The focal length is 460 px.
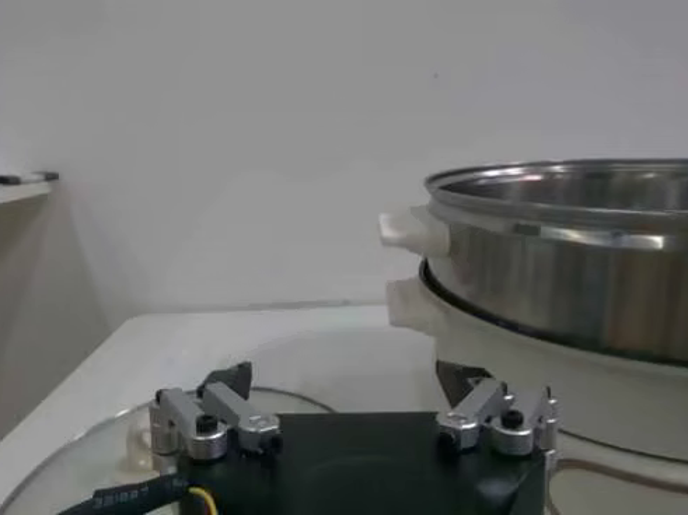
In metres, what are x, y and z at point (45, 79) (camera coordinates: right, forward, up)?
(-0.396, 0.587, 0.236)

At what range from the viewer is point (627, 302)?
0.733 ft

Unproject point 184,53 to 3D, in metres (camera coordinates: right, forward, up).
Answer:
(-0.209, 0.589, 0.265)

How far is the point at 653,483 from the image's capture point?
0.24 metres

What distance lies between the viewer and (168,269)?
67.2 centimetres

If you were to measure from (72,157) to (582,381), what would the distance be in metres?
0.66

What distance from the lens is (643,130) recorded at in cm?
64.9

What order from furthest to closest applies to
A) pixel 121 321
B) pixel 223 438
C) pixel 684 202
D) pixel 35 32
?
pixel 121 321 → pixel 35 32 → pixel 684 202 → pixel 223 438

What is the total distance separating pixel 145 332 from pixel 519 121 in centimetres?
58.8

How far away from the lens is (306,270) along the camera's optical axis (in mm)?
685

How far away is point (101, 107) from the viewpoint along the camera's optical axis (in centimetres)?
60.1

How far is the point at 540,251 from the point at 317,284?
1.552 ft

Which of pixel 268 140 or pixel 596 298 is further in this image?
pixel 268 140

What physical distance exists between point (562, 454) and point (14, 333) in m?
0.77

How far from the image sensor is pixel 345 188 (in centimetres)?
65.2

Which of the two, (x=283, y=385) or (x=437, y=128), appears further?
(x=437, y=128)

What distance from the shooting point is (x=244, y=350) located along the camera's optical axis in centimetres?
56.3
